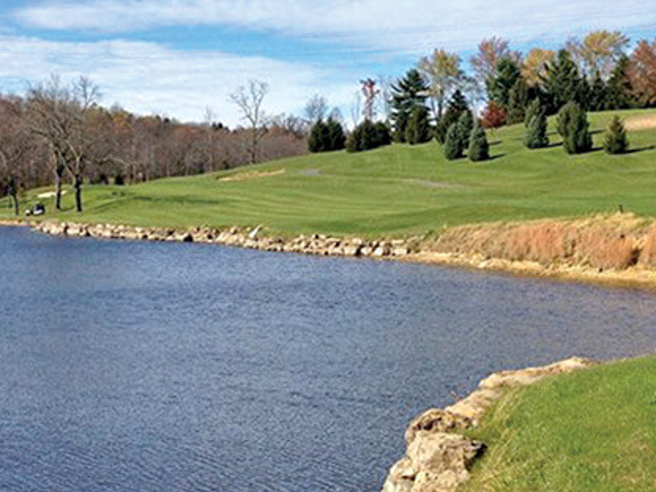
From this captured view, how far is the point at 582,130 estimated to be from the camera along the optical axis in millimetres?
77016

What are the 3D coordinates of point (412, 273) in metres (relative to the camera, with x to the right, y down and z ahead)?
(3.34, 1.07, 41.33)

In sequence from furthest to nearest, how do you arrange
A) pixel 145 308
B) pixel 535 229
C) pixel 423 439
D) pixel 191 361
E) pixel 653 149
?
pixel 653 149
pixel 535 229
pixel 145 308
pixel 191 361
pixel 423 439

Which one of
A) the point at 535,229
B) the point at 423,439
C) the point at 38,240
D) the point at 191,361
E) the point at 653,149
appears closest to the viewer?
the point at 423,439

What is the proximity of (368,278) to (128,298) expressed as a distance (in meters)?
9.68

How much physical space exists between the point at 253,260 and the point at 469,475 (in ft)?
117

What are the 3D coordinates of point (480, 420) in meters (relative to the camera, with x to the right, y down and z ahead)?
(2.11, 2.41, 14.65)

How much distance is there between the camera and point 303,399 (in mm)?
19456

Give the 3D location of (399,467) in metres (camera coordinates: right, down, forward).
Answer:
(0.91, 2.81, 13.46)

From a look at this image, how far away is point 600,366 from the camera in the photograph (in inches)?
645

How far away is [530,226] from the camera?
44218 millimetres

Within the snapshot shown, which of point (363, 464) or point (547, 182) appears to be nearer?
point (363, 464)

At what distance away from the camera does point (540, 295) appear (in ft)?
111

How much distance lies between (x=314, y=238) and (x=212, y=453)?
37.2 m

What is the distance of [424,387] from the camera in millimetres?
20234

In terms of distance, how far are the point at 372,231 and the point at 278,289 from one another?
17.2m

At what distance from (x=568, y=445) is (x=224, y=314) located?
1939 centimetres

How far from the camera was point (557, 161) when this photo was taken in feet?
249

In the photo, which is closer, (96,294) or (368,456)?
(368,456)

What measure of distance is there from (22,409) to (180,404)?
286cm

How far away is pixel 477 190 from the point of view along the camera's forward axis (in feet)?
221

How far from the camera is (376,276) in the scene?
4029 cm

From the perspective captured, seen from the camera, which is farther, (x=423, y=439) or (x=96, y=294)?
(x=96, y=294)
